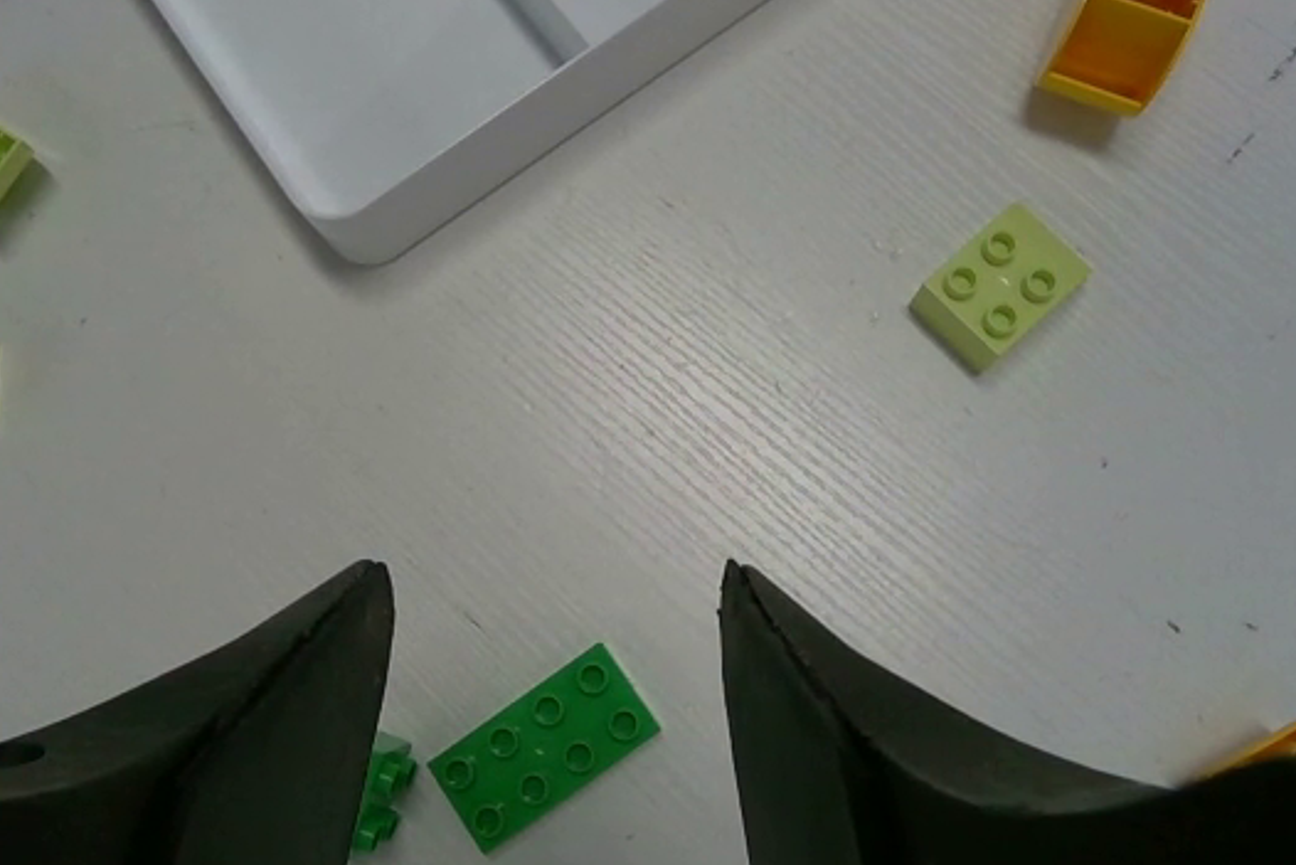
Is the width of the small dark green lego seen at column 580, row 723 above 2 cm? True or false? true
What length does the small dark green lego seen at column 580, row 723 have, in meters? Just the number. 0.063
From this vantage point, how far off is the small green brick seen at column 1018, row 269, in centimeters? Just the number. 28.6
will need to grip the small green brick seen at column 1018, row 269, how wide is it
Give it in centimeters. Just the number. 3.1
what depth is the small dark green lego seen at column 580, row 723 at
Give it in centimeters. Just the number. 28.3
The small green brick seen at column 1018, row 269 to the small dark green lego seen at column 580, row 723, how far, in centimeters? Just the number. 18.7
